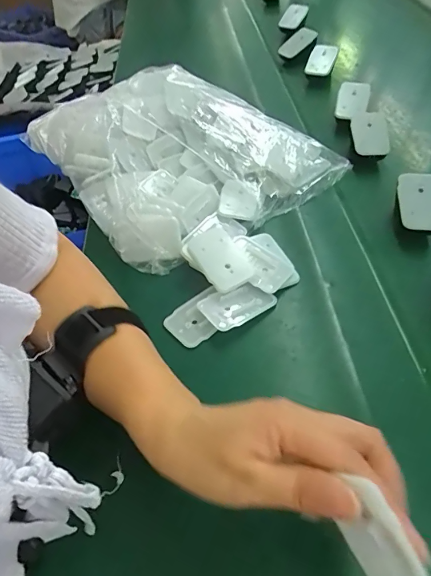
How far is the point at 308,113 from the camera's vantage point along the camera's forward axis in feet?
2.167

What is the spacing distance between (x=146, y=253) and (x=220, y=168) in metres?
0.135

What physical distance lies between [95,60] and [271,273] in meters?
1.018

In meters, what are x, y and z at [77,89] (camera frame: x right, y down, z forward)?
(-0.340, -0.489, 1.013)

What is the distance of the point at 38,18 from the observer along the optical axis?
184.0 cm

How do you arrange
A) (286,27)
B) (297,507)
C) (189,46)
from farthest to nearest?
(189,46) → (286,27) → (297,507)

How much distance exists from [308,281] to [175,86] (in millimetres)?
334

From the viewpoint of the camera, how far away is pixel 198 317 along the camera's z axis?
0.380 m

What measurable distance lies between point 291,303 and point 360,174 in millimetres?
222

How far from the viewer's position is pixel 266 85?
0.768 metres

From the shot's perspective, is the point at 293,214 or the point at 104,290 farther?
the point at 293,214

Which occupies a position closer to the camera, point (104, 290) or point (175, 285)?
point (104, 290)

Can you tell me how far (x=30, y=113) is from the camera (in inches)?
40.08

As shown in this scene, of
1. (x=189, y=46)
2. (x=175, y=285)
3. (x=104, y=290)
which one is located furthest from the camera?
(x=189, y=46)

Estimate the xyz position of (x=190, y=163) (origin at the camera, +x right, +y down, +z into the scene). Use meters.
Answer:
(-0.032, -0.155, 0.515)

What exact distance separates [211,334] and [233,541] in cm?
15.9

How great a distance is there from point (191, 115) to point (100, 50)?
0.848 m

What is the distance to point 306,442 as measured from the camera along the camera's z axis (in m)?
0.208

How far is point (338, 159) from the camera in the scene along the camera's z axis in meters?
0.469

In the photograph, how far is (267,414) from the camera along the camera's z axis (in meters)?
0.212

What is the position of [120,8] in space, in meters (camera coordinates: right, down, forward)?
(-0.272, -0.803, 1.186)

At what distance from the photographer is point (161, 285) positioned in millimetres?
417
